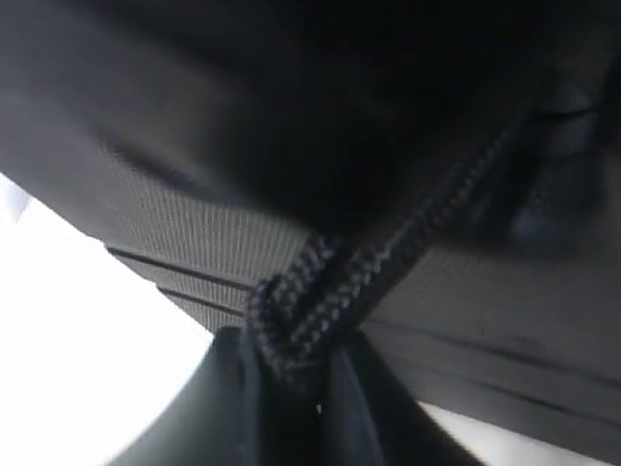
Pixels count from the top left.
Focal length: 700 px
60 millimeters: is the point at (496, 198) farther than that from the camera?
yes

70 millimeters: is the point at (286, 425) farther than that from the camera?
yes

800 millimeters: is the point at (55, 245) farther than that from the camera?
no

